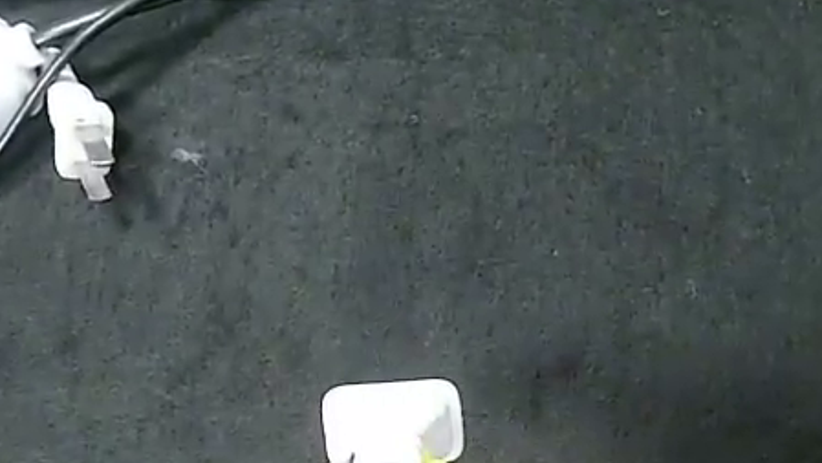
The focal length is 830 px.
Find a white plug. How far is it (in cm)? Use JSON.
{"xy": [79, 118], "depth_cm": 22.7}
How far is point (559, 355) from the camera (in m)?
0.208
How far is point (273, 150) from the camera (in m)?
0.232
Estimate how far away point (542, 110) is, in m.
0.220
